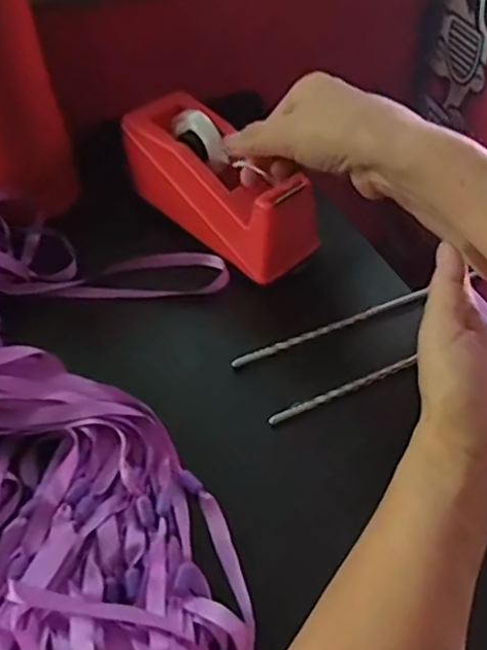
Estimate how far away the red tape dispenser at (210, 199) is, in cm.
44.9
